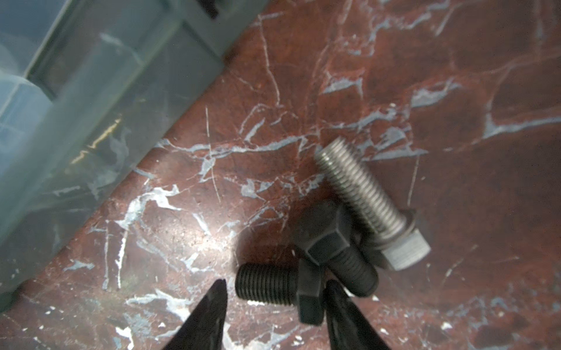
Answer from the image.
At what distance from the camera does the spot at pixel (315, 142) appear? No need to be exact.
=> 9 centimeters.
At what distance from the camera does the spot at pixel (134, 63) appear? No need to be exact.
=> 4 centimeters.
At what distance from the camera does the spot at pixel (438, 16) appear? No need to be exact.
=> 7 centimeters.
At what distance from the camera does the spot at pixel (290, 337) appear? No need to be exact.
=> 11 centimeters.
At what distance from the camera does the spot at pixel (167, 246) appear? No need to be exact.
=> 11 centimeters.
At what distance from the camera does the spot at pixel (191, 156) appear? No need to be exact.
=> 10 centimeters.
